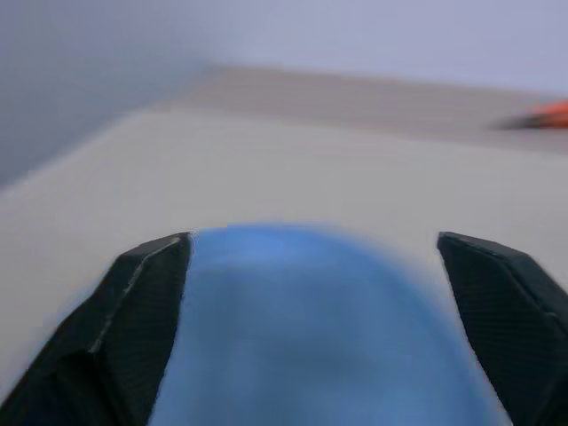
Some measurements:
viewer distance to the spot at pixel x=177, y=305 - 90 millimeters
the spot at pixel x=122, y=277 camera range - 68 millimeters
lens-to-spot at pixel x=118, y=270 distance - 70 millimeters
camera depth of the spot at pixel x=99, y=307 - 62 millimeters
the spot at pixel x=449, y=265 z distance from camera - 96 millimeters
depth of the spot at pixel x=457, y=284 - 91 millimeters
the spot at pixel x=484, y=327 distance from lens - 78 millimeters
